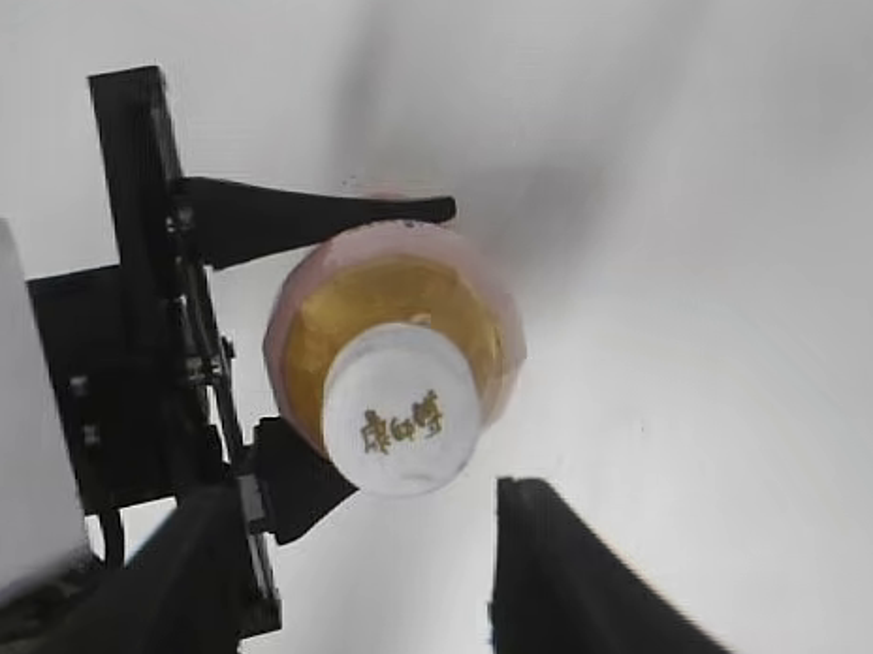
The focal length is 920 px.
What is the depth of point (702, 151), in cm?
35.9
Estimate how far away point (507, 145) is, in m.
0.379
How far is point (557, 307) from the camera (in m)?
0.380
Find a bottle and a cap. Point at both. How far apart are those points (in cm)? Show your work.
Bottle: at (394, 346), depth ≈ 17.7 cm
Cap: at (401, 416), depth ≈ 17.6 cm
Offset across the image ≈ 1.3 cm
Depth offset = 17.7 − 17.6 = 0.1 cm
Straight-line distance = √(offset across the image² + depth offset²) = √(1.3² + 0.1²) = 1.3 cm
